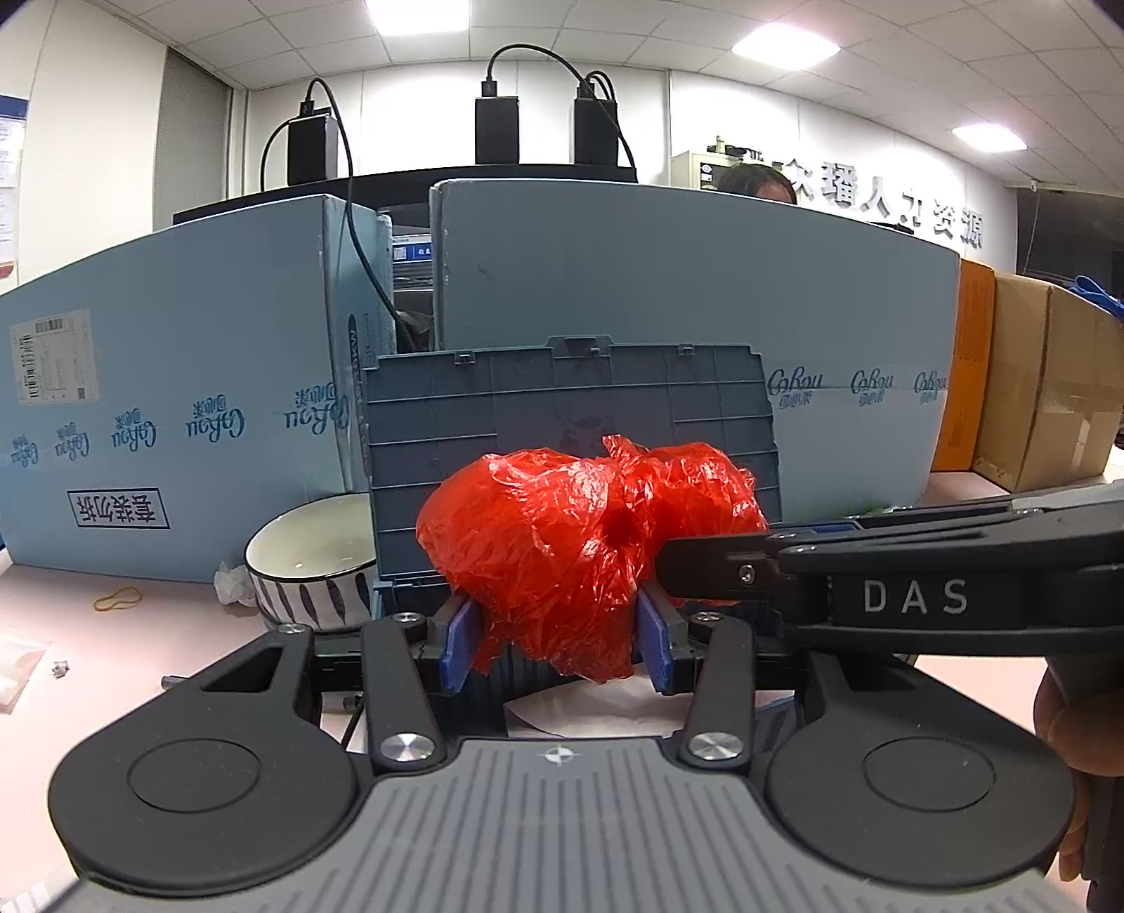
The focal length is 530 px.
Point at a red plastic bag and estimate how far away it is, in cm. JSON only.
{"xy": [548, 537], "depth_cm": 12.9}
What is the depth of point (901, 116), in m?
3.145
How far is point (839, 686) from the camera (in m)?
0.072
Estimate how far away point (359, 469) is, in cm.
35.6
